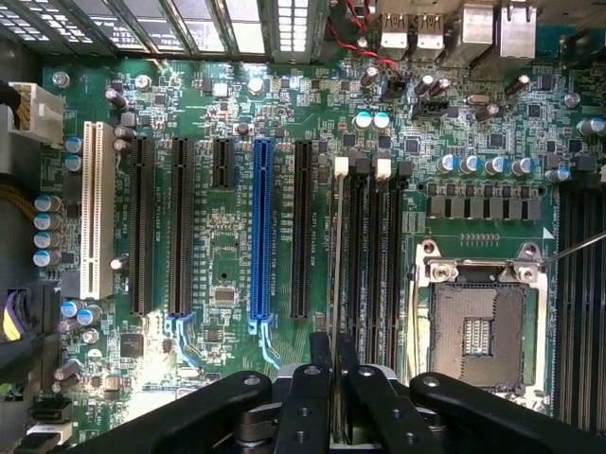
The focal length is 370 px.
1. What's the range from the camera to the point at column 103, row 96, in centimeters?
19.2 centimeters
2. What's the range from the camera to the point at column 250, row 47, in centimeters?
18.3 centimeters
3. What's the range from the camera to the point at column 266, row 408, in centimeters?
9.6 centimeters
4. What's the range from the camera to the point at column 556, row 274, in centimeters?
20.2 centimeters
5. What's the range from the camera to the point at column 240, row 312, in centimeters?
19.6 centimeters
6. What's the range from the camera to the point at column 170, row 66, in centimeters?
19.4 centimeters
